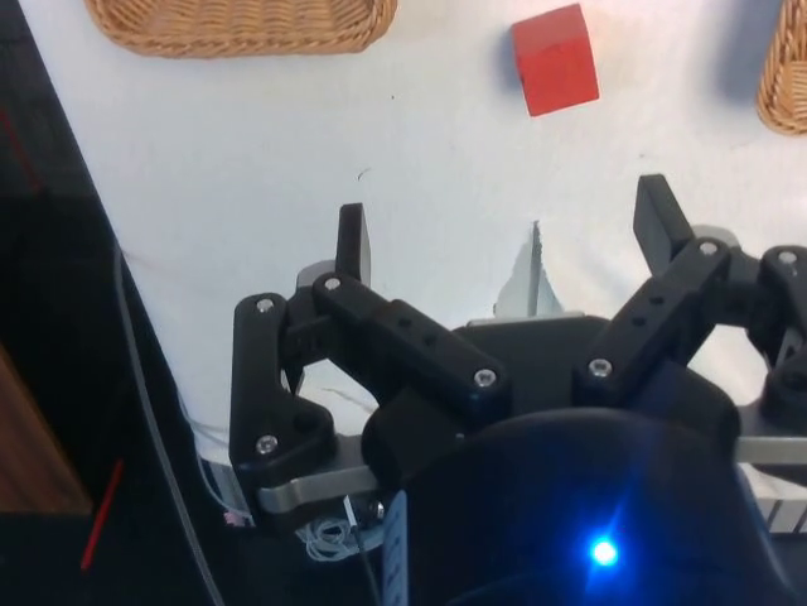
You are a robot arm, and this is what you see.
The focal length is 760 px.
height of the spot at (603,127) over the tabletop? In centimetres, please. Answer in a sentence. It's 0.0 cm up.
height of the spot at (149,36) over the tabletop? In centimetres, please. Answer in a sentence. It's 6.3 cm up.
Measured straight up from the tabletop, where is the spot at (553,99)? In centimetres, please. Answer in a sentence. Its height is 5.3 cm.
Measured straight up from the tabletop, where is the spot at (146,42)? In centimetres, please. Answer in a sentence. It's 6.7 cm up.
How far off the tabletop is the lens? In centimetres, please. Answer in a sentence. The camera is at 53.8 cm.
